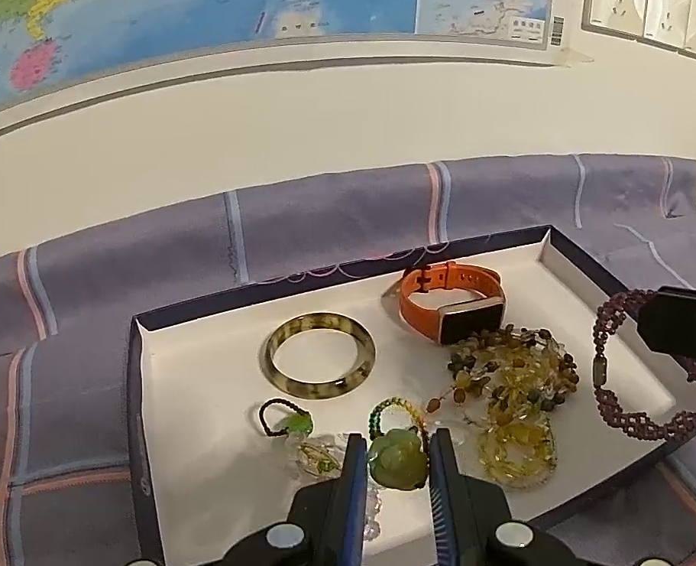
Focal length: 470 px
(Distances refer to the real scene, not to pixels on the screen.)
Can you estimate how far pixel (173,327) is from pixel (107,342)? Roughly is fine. 6 centimetres
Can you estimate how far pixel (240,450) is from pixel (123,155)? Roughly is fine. 23 centimetres
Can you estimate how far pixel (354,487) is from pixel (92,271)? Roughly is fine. 30 centimetres
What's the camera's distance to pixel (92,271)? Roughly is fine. 32 centimetres
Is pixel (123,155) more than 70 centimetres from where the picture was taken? no
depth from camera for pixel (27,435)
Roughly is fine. 22 centimetres
